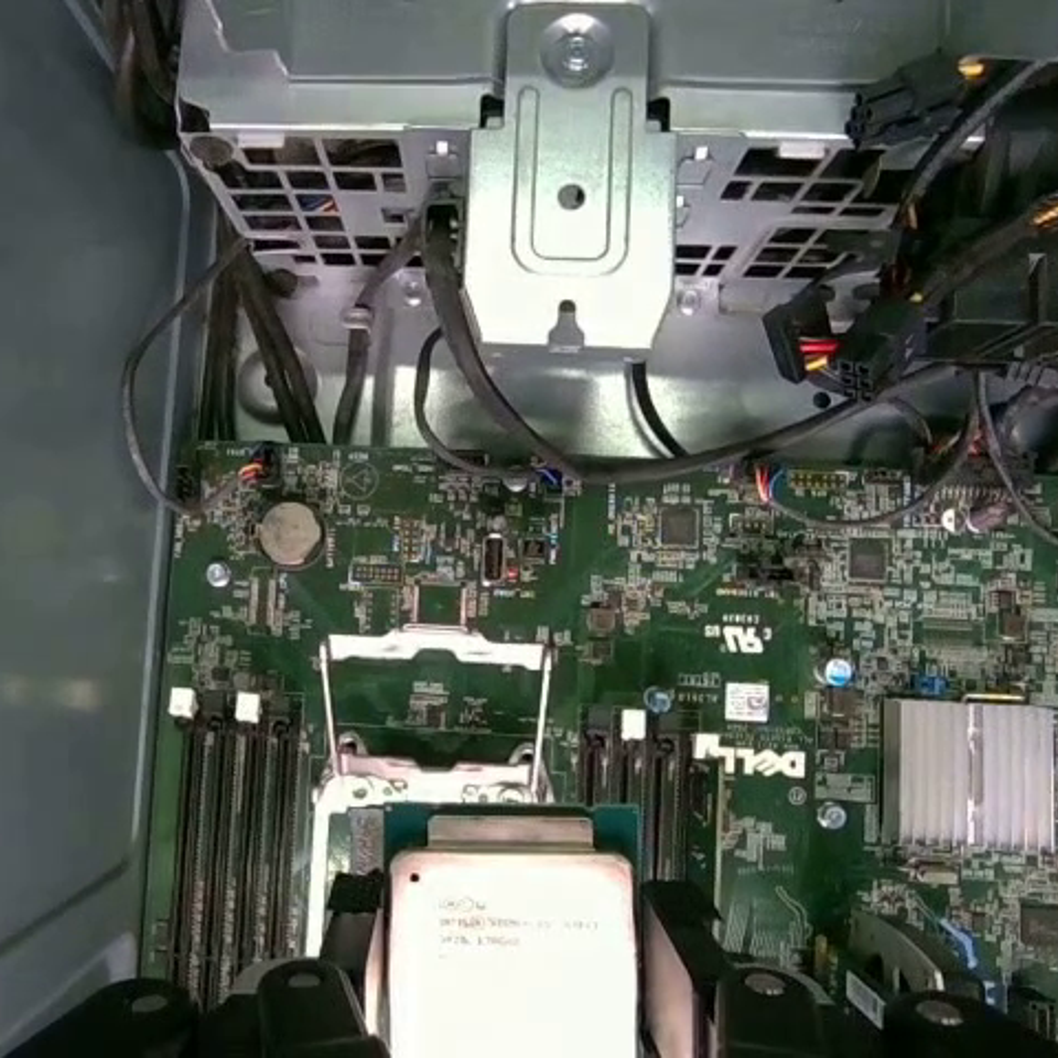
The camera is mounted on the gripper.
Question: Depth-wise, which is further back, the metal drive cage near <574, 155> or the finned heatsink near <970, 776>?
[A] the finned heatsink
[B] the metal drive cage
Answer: A

